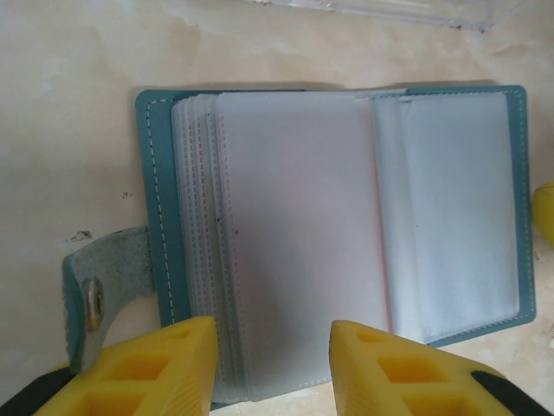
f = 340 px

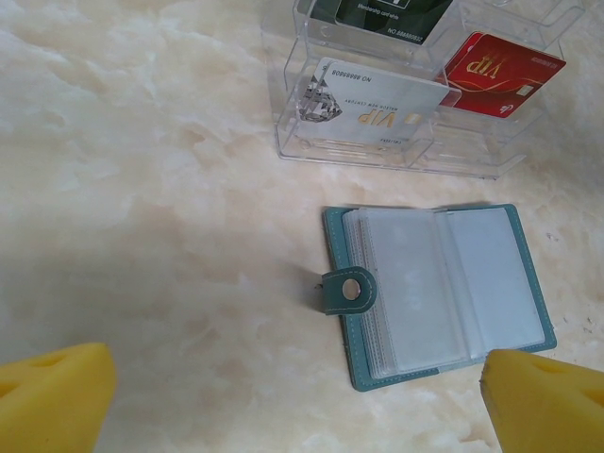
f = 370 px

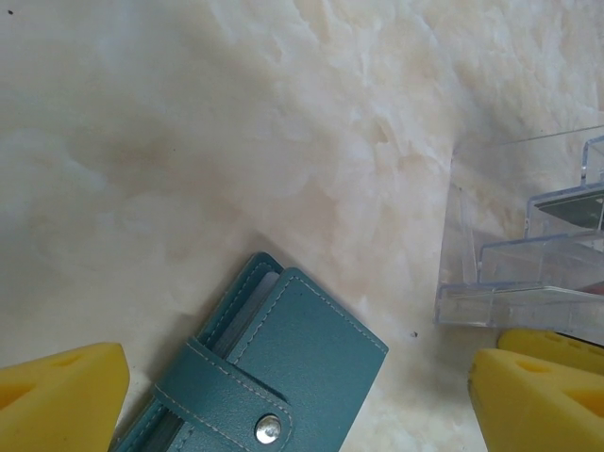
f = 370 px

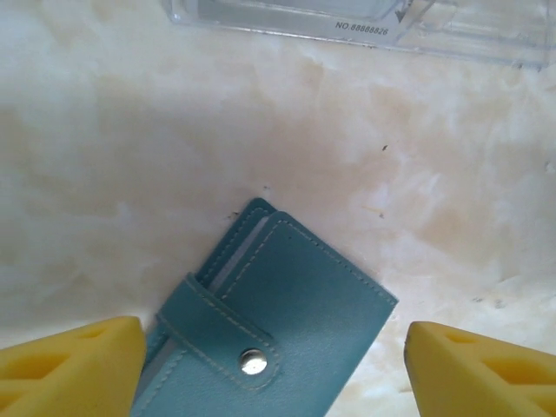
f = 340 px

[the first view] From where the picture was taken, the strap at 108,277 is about 9.3 centimetres away.
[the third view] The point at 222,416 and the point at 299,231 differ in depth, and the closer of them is the point at 222,416.
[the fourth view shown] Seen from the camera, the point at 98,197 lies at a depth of 13.0 centimetres.
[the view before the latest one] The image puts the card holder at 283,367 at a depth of 13.4 centimetres.
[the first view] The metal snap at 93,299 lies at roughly 7.4 centimetres from the camera.
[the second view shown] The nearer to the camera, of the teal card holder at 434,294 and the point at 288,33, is the teal card holder at 434,294.
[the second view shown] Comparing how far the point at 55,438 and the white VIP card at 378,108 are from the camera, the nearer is the point at 55,438.
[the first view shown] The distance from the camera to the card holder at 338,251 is 11.7 centimetres.
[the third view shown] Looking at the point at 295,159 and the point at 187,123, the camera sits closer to the point at 187,123.
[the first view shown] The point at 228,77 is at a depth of 11.6 centimetres.
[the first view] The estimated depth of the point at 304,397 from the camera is 12.4 centimetres.
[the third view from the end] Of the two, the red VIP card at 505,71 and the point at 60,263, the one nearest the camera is the point at 60,263.
